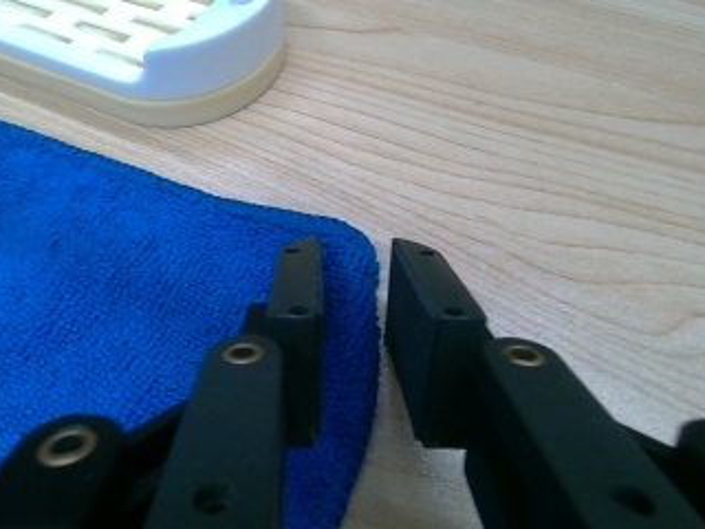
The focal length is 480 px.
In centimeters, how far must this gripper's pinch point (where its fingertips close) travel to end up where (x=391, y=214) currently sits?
2.7

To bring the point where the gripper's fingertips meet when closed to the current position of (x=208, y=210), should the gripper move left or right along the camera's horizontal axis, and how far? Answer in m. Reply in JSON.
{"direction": "left", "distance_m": 0.034}

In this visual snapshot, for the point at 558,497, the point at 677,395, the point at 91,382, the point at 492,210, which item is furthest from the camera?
the point at 492,210

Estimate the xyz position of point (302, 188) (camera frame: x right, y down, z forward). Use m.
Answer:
(-0.014, -0.021, 0.131)

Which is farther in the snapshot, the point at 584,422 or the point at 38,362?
the point at 38,362

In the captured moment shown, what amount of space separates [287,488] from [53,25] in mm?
154

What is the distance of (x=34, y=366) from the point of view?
8.7 centimetres

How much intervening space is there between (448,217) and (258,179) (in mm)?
53

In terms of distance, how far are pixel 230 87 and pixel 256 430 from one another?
0.109m

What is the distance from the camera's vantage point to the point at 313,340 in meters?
0.074

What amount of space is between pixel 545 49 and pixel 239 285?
0.132m

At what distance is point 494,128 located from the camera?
14.4 centimetres

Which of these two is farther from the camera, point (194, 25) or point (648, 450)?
point (194, 25)

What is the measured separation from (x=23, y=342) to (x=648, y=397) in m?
0.130

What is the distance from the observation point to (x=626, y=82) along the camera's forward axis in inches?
6.12

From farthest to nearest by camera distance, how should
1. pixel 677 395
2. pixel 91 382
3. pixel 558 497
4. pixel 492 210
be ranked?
pixel 492 210, pixel 677 395, pixel 91 382, pixel 558 497

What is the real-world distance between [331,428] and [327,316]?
21 millimetres

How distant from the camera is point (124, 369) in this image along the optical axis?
0.291 feet

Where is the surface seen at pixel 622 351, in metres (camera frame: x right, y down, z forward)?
(0.060, 0.020, 0.112)

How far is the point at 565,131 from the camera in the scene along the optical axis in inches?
5.68

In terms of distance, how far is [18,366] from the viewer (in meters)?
0.087

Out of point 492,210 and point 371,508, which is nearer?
point 371,508

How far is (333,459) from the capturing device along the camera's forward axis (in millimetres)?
83

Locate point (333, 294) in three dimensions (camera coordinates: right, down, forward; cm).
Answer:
(-0.4, 0.6, 9.7)

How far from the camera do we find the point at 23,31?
0.138m

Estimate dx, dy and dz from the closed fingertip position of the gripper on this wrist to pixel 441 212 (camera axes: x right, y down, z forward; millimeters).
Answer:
(23, -20, 16)

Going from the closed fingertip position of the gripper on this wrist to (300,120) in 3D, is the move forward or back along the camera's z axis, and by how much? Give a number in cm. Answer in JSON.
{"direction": "forward", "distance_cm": 3.1}
